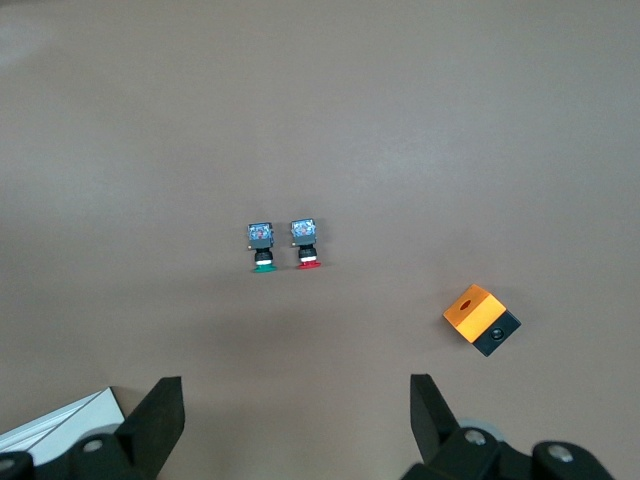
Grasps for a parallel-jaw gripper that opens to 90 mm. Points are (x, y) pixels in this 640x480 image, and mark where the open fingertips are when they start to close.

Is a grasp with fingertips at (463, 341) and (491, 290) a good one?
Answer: Yes

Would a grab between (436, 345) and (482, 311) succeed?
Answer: No

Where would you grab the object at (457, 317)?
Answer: [[465, 344], [501, 299]]

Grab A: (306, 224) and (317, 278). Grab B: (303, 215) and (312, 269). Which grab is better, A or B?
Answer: B

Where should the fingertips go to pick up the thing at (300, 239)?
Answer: [[289, 245], [323, 240]]

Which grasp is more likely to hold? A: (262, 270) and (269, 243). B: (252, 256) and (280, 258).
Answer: B

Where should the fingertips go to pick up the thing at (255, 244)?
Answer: [[247, 247], [280, 245]]

